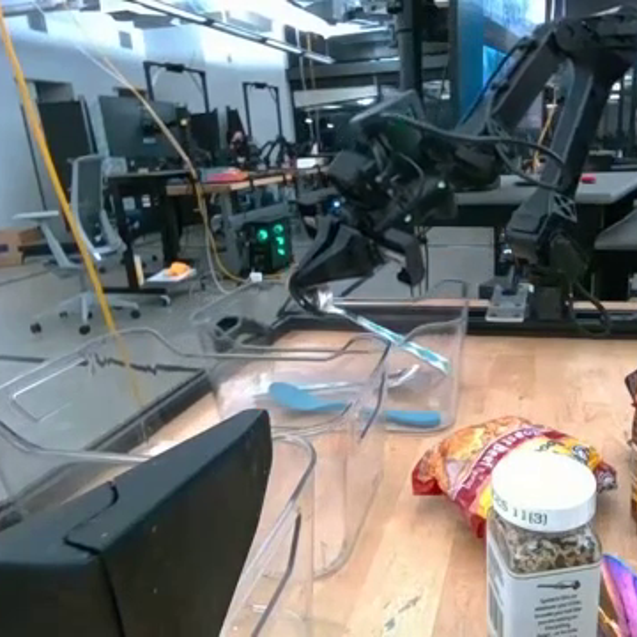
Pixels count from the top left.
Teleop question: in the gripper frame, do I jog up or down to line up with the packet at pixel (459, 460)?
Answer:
down
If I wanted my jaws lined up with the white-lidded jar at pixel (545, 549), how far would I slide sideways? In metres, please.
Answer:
0.049 to the right
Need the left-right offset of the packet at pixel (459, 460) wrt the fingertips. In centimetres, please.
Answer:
2.9 to the right
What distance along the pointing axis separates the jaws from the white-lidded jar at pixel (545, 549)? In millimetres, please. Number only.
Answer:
97
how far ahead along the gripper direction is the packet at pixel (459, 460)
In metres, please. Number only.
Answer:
0.255
